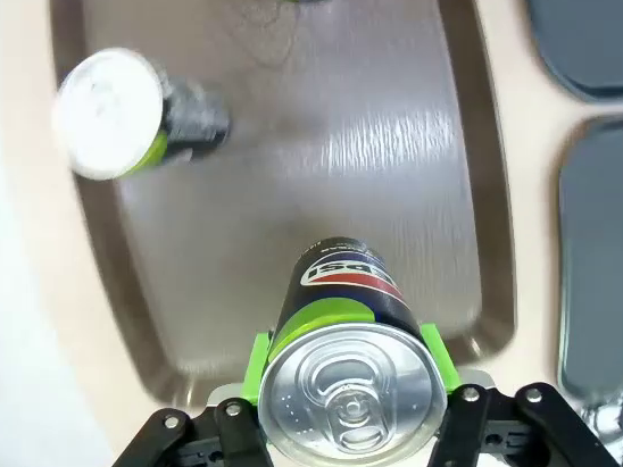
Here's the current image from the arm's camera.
[request] Say whether the spot at 404,200 is located less than 12 cm from the camera that shot this. Return a boolean.
[reply] false
[request] What's the depth of the spot at 424,43 in this frame? Use cm.
[reply] roughly 24.5 cm
[request] What's the camera-distance offset of the spot at 182,133 beyond the upright black Pepsi can @ 342,288? Use cm.
[reply] roughly 4.5 cm
[request] Am I right that the spot at 163,455 is closer to the camera than the spot at 25,22, or not? Return a boolean.
[reply] true
[request] Determine whether the spot at 34,433 or the spot at 467,118 is closer to the camera.
[reply] the spot at 467,118
